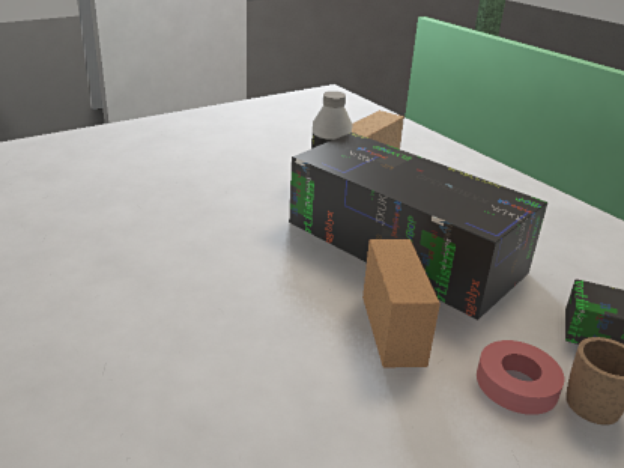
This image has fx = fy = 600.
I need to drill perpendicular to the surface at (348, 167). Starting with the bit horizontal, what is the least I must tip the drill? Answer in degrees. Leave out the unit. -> 90
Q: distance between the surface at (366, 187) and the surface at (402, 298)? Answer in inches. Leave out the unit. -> 7
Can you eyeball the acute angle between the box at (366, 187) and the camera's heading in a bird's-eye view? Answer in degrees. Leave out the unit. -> 50
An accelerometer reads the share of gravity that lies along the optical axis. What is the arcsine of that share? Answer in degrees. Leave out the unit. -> 32
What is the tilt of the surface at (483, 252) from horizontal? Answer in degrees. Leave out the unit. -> 90
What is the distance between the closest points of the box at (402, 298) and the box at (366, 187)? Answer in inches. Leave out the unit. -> 1
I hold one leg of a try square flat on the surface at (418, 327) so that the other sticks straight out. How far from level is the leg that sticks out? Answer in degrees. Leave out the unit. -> 0
